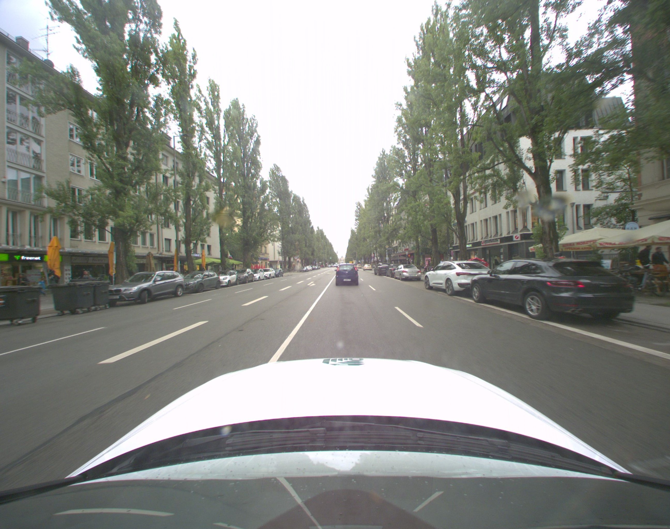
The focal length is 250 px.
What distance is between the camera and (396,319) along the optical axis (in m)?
6.93

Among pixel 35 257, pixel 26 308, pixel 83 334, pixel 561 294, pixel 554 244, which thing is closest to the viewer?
pixel 561 294

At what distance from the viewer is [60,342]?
5.84 meters

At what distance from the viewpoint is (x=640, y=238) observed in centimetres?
947

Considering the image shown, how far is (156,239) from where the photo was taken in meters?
31.5

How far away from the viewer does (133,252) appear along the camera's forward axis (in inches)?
726

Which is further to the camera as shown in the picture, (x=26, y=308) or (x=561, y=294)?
(x=26, y=308)

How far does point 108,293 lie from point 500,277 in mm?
16678

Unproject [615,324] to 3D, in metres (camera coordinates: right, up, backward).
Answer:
(6.42, -1.41, -5.84)

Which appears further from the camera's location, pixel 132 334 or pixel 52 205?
pixel 52 205

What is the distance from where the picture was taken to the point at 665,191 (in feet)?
41.2

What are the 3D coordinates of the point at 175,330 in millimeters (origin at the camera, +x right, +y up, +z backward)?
(-4127, -1684, -6314)

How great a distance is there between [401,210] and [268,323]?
113ft

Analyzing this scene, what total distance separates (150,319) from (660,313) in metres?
14.5

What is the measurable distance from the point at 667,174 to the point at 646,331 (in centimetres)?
1472

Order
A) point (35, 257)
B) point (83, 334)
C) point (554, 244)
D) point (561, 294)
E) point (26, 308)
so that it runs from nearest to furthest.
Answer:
point (561, 294)
point (83, 334)
point (26, 308)
point (554, 244)
point (35, 257)

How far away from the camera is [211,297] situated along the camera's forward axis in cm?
1405

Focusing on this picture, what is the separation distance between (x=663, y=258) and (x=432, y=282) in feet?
41.8

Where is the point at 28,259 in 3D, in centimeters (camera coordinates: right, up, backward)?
(-2293, 22, -1846)

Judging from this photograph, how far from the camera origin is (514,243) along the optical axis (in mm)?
26304

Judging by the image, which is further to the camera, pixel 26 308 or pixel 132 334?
pixel 26 308

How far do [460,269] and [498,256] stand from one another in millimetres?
25849

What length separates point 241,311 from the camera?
869cm
